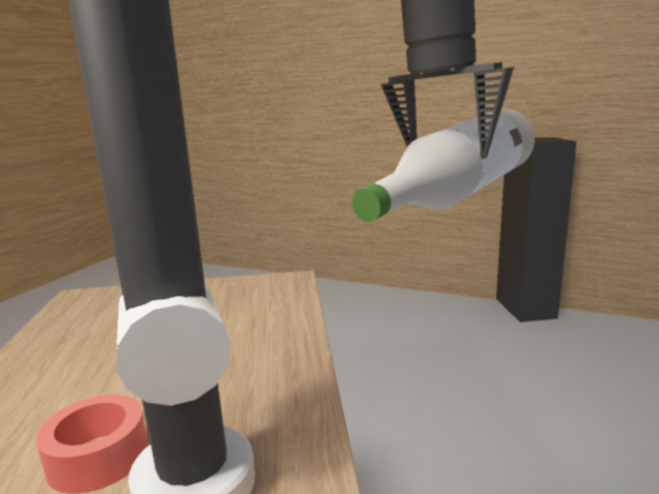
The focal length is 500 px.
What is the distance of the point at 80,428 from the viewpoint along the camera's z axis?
60.7 centimetres

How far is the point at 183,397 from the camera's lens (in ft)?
1.471

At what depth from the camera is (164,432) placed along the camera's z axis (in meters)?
0.475

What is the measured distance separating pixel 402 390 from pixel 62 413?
5.790 ft

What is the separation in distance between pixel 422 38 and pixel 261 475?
1.573 ft

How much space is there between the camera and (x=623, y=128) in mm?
2490

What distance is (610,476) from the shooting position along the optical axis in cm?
167.3

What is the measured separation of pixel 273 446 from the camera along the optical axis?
59.4 cm

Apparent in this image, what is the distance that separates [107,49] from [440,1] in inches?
11.32

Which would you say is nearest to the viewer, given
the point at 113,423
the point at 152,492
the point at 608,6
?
the point at 152,492

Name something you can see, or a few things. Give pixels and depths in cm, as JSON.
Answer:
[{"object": "bottle", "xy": [448, 166], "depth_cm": 48.0}]

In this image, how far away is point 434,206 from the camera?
1.657 feet

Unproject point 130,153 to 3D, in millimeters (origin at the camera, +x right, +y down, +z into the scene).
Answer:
(-156, -73, 394)

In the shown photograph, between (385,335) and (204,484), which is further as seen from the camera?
(385,335)

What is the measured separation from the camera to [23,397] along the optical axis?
71.5cm

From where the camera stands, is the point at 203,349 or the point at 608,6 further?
the point at 608,6

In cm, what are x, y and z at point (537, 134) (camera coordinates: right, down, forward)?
(109.5, -59.2, 265.7)

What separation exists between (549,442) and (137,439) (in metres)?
1.702
